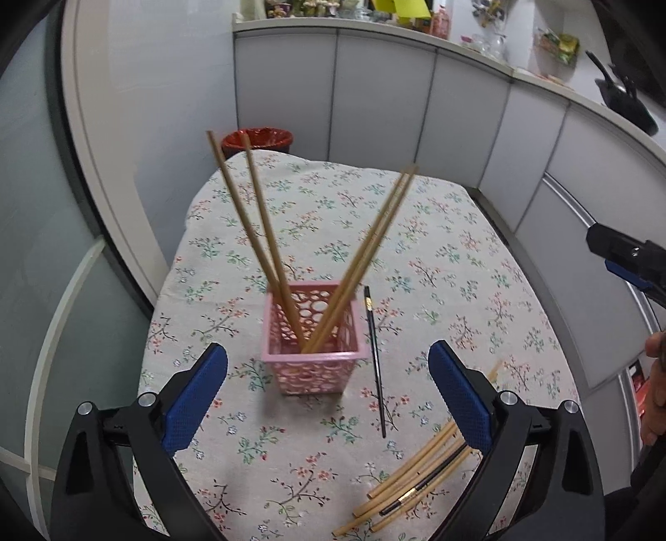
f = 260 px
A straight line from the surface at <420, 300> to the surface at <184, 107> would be 0.702 m long.
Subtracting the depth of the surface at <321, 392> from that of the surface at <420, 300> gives 0.097 m.
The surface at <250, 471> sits 0.182 m from the camera.
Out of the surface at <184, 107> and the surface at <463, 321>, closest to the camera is the surface at <463, 321>.
